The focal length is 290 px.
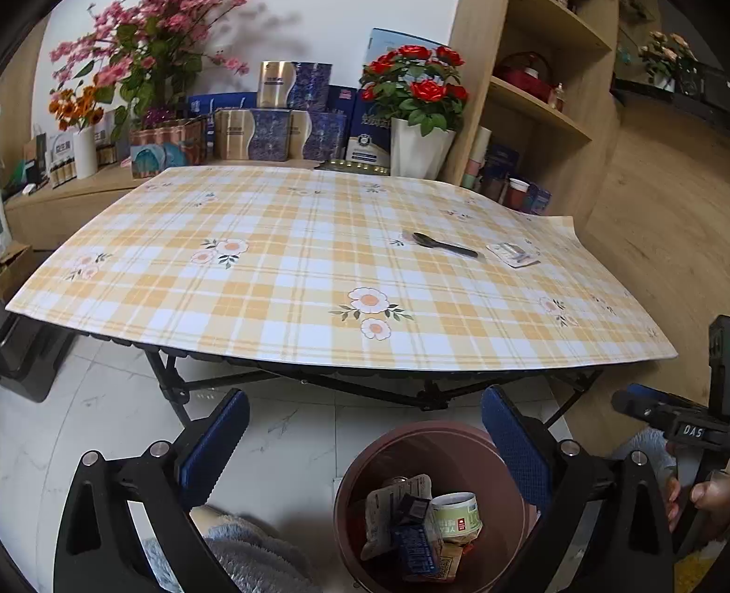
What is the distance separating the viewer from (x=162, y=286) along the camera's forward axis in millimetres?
234

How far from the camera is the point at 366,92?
0.64 m

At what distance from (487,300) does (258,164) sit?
2.361ft

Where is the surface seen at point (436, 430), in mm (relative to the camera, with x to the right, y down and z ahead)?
(97, 179, 350)

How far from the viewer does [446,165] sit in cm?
73.7

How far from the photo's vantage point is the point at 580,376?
50.7 cm

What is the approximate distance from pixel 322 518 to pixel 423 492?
0.980 feet

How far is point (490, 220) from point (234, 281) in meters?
0.55

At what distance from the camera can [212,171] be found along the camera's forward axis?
0.54 metres

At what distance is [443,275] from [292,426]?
0.53 meters

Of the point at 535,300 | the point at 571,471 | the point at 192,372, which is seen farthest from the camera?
the point at 192,372

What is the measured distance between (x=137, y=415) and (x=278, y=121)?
904mm

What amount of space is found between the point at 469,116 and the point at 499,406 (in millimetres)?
754

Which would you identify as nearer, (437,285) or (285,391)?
(437,285)

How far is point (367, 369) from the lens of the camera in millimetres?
213

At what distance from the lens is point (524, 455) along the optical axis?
6.8cm

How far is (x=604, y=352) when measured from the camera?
11.38 inches

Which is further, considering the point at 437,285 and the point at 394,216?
the point at 394,216

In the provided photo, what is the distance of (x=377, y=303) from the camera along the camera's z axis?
27.7 centimetres

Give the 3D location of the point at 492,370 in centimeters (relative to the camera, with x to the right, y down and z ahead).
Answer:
(11.4, 6.5, 23.3)

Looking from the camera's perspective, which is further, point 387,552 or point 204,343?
point 387,552

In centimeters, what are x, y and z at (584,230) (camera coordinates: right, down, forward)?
(77.2, -24.0, 77.7)

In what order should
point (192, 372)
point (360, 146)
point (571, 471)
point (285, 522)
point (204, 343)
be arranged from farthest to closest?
point (360, 146)
point (192, 372)
point (285, 522)
point (204, 343)
point (571, 471)
